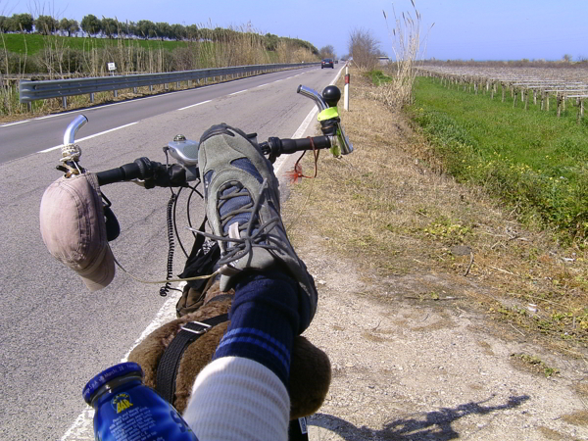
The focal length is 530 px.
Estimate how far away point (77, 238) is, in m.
1.324
